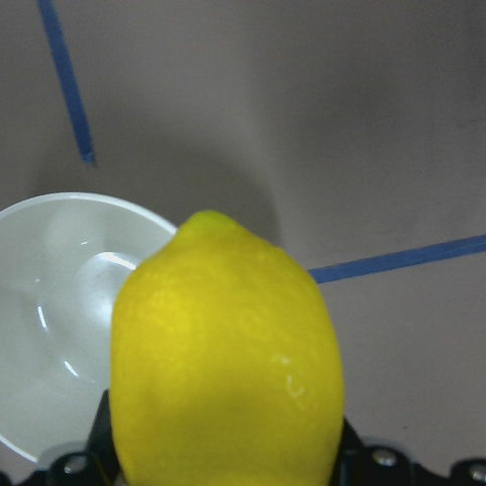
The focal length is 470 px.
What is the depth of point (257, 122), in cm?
26.7
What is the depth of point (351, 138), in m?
0.263
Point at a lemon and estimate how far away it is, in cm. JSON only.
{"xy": [227, 355], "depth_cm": 11.6}
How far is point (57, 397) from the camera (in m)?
0.280
